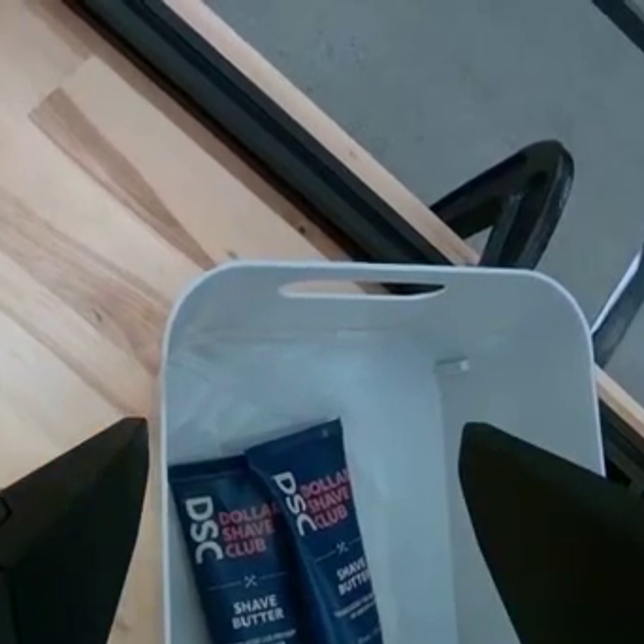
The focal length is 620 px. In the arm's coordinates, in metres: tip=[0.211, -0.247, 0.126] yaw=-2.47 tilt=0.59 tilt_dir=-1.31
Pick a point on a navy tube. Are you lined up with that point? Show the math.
Navy tube: at (223, 505)
Spot straight below the gripper: (185, 450)
Offset right in the image ≈ 0.014 m
Offset up in the image ≈ -0.021 m
Image right, in the arm's axes = (cos(yaw), sin(yaw)) = (cos(-2.47), sin(-2.47)) = (-0.783, -0.622)
Image up, in the arm's axes = (-sin(yaw), cos(yaw)) = (0.622, -0.783)
Move = offset right × image right + offset up × image up = 0.014 × (-0.783, -0.622) + (-0.021) × (0.622, -0.783) = (-0.024, 0.008) m
New position = tip + move = (0.211, -0.247) + (-0.024, 0.008) = (0.187, -0.239) m
Length of the move = √((-0.024)² + 0.008²) = 0.025 m
Lined up (within 0.02 m)? 0.025 ≥ 0.02, so no
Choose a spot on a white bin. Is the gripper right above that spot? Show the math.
White bin: at (287, 358)
Spot straight below the gripper: (185, 450)
Offset right in the image ≈ 0.041 m
Offset up in the image ≈ 0.037 m
Image right, in the arm's axes = (cos(yaw), sin(yaw)) = (cos(-2.47), sin(-2.47)) = (-0.783, -0.622)
Image up, in the arm's axes = (-sin(yaw), cos(yaw)) = (0.622, -0.783)
Move = offset right × image right + offset up × image up = 0.041 × (-0.783, -0.622) + 0.037 × (0.622, -0.783) = (-0.009, -0.054) m
New position = tip + move = (0.211, -0.247) + (-0.009, -0.054) = (0.202, -0.301) m
Length of the move = √((-0.009)² + (-0.054)²) = 0.055 m
Lined up (within 0.02 m)? 0.055 ≥ 0.02, so no
